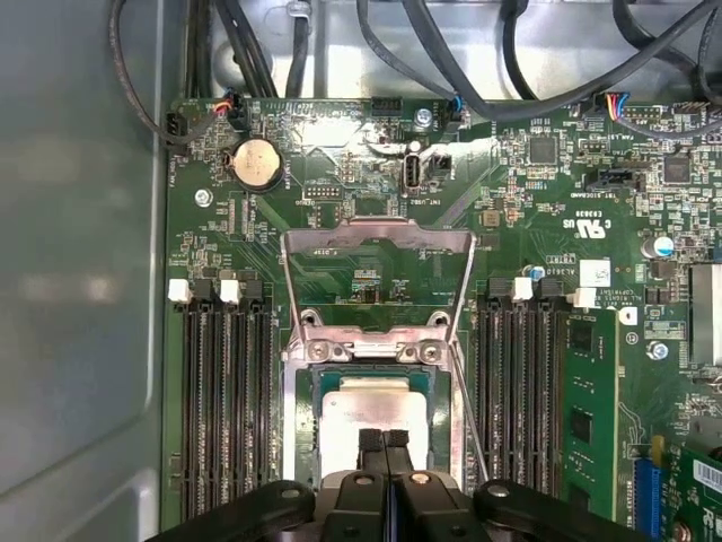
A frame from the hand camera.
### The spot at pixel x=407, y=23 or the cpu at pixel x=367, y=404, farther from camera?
the spot at pixel x=407, y=23

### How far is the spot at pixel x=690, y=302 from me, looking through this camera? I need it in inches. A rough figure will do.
roughly 7 in

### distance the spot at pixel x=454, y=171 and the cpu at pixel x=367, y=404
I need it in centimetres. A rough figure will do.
roughly 10 cm

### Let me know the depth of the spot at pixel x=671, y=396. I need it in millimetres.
roughly 188 mm

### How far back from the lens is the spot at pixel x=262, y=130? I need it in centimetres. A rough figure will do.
roughly 19 cm

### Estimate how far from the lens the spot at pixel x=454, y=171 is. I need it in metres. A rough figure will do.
roughly 0.19 m

